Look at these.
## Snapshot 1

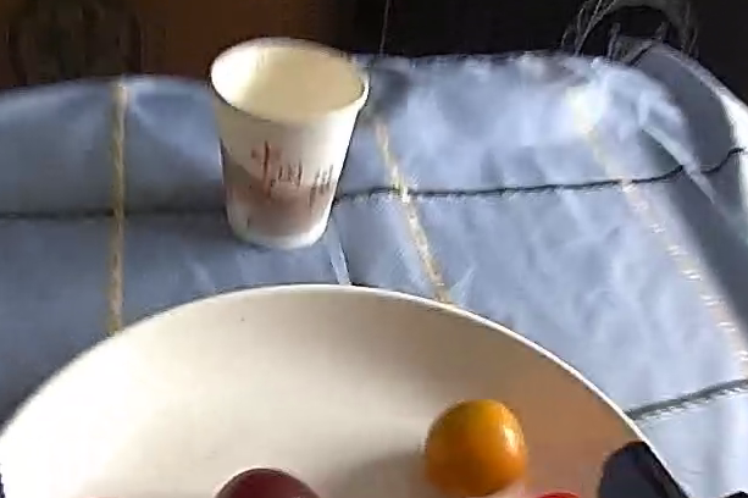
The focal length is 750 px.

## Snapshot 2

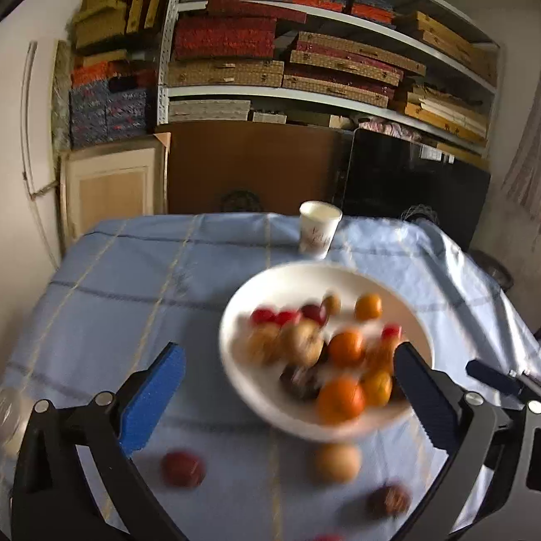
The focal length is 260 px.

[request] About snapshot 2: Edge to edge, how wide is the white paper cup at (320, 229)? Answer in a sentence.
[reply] Width-wise, the white paper cup at (320, 229) comes in at 63 mm.
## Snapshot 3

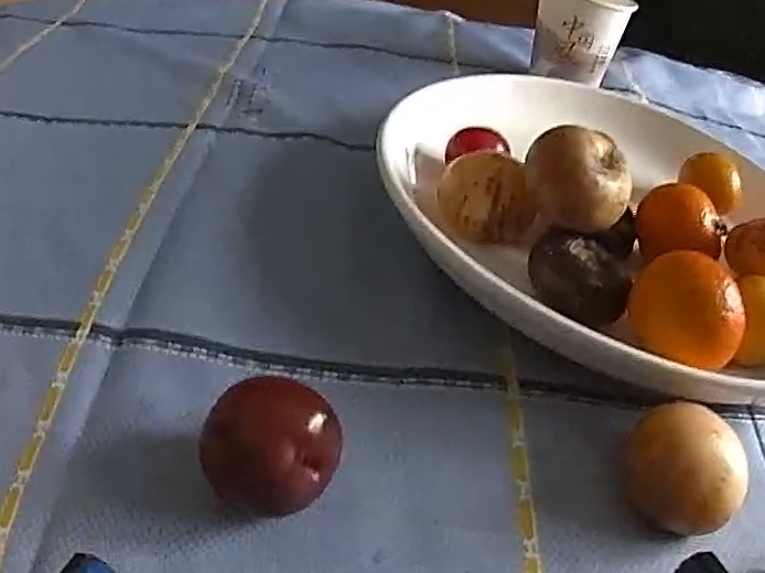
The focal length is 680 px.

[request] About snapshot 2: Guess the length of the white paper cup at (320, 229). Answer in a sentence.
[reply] Tip to tip, the white paper cup at (320, 229) measures about 102 mm.
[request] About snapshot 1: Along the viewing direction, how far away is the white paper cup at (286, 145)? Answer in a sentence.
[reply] The camera depth at the white paper cup at (286, 145) is 334 mm.
